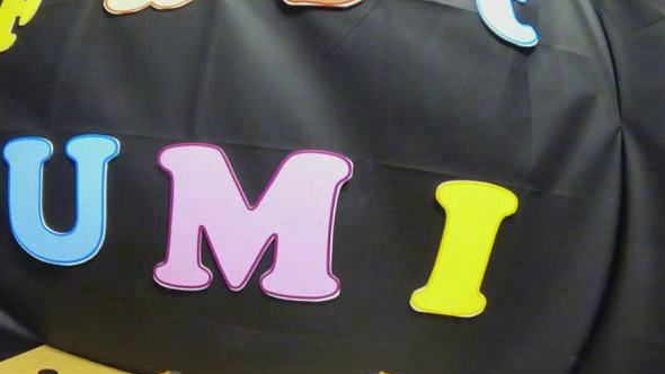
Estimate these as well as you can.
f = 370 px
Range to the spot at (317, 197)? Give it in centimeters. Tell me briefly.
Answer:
Around 64.0cm.
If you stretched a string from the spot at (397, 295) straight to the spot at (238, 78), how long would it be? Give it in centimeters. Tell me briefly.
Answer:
roughly 54.8cm
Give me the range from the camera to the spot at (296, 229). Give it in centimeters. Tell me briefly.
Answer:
Close to 64.1cm.
